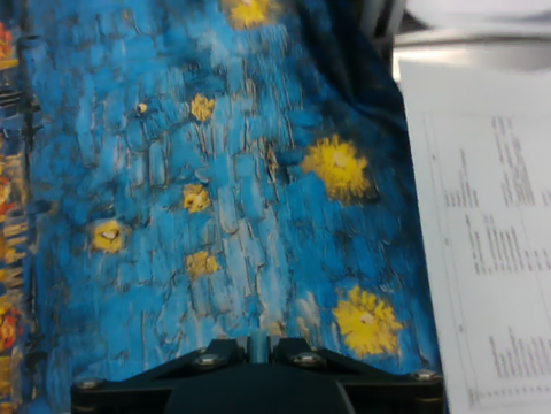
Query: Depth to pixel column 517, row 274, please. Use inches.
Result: 15.2in.
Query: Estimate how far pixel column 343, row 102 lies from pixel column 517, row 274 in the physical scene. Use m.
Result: Just about 0.187m.
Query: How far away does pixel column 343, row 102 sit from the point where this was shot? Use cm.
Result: 43.0cm.
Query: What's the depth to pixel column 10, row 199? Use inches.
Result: The depth is 15.6in.
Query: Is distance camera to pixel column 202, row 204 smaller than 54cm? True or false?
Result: true
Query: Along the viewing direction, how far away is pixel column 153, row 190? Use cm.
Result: Around 40.3cm.
